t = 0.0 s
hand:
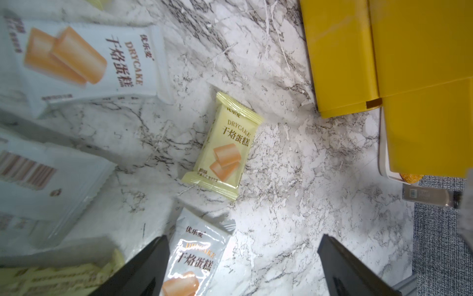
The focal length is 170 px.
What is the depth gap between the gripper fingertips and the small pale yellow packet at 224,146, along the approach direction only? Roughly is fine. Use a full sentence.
Only counting the approach direction, the small pale yellow packet at 224,146 is forward of the fingertip plane by 69 millimeters.
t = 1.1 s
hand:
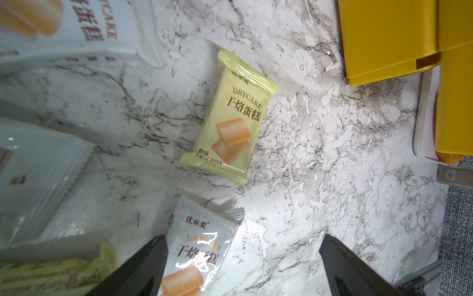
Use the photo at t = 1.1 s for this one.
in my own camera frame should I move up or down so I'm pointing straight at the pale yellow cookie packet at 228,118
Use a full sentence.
In the camera picture, the jaws need to travel toward the pale yellow cookie packet at 228,118 by going up.
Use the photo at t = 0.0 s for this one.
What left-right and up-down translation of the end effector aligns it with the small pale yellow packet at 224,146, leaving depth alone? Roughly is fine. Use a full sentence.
The gripper is lined up with the small pale yellow packet at 224,146 once it moves 15 millimeters to the left and 26 millimeters up.
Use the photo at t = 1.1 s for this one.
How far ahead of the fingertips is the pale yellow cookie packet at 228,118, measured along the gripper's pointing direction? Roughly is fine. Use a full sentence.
Looking down the gripper's axis, the fingertips are behind the pale yellow cookie packet at 228,118 by 51 millimeters.
